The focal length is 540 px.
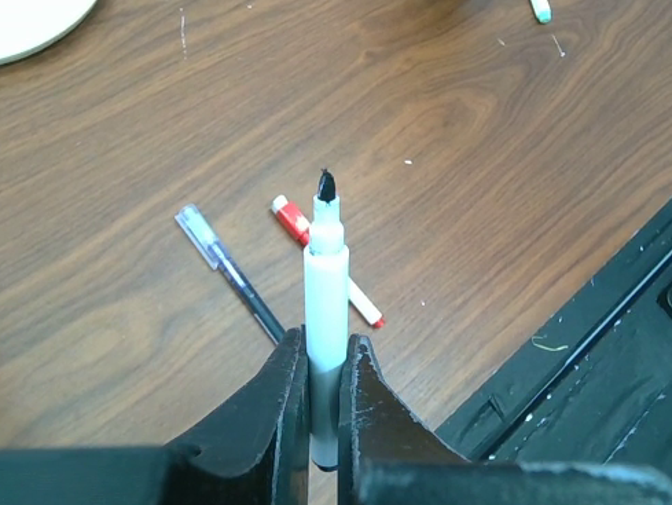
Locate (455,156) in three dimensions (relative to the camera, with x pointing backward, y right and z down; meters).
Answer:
(-0.426, 0.096, -0.077)

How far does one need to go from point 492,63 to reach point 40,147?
362 millimetres

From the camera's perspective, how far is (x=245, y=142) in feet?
1.265

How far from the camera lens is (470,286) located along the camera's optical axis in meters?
0.394

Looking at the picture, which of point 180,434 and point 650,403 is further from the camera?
point 650,403

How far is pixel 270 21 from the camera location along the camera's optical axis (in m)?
0.423

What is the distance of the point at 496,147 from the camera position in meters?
0.439

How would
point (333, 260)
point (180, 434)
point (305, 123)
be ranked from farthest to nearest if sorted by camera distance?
1. point (305, 123)
2. point (333, 260)
3. point (180, 434)

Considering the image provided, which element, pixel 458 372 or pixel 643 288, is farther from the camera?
pixel 643 288

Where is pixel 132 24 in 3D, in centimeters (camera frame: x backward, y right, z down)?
(-39.3, -14.7, -16.5)

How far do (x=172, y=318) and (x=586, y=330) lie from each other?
0.305 meters

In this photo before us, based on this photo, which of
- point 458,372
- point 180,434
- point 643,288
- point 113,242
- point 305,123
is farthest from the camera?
point 643,288

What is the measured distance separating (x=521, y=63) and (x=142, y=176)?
33.9cm

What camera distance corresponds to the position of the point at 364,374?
0.370 feet

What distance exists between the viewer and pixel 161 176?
0.363 m

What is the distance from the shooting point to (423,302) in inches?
15.00

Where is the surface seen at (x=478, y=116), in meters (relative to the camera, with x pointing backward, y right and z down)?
(-0.444, 0.120, -0.114)

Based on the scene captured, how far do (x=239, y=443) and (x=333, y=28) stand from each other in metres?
0.413

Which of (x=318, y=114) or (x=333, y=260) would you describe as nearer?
(x=333, y=260)

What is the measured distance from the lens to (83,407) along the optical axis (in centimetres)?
31.1

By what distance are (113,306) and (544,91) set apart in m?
0.394

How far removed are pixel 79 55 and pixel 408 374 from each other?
1.037 feet

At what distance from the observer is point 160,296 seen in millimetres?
339
